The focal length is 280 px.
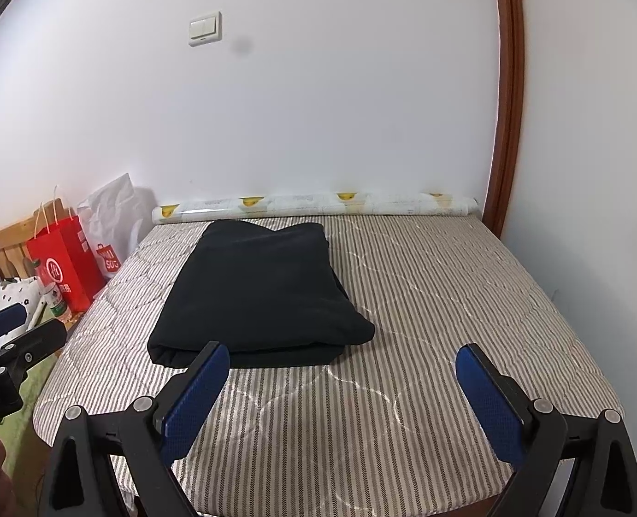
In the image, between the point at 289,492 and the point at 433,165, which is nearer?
the point at 289,492

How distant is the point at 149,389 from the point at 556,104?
89.2 cm

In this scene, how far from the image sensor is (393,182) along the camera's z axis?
71.1 cm

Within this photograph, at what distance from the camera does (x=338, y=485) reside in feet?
0.68

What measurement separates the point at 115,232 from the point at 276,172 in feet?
1.57

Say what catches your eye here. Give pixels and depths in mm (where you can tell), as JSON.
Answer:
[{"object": "striped mattress", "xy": [452, 302], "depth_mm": 419}, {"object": "light switch", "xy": [204, 27]}]

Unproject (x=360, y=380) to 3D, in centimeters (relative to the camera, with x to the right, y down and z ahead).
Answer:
(4.7, 14.2, 31.3)

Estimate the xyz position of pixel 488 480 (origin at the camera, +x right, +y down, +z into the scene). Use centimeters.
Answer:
(16.1, 21.9, 18.2)

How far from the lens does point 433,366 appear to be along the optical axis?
321 millimetres

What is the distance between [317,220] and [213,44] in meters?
0.53

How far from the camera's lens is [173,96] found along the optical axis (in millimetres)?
593

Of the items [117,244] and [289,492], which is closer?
[289,492]

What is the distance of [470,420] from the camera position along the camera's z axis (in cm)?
24.9

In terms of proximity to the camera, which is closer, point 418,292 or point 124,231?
point 418,292

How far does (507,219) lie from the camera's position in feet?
2.17

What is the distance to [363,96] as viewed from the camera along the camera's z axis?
0.60m

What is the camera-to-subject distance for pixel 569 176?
0.41m

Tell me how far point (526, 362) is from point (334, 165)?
595 mm
